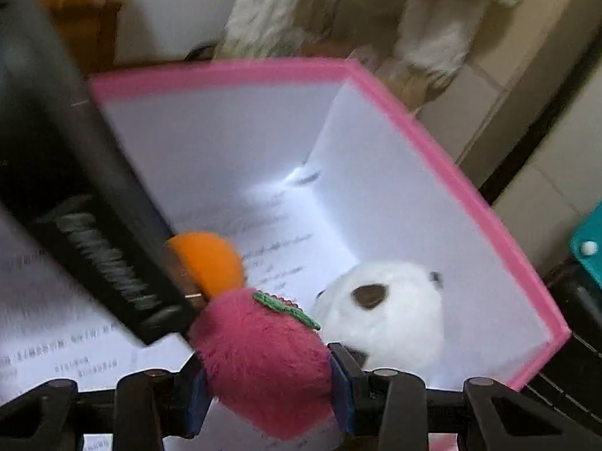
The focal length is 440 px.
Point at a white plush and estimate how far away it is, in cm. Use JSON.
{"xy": [380, 310], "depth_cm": 19.6}
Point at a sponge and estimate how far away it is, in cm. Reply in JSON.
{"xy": [211, 260], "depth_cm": 17.3}
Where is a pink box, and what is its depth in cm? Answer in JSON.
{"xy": [299, 159], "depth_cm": 30.9}
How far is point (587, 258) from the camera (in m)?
0.574
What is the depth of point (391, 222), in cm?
25.3
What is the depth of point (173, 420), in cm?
10.6
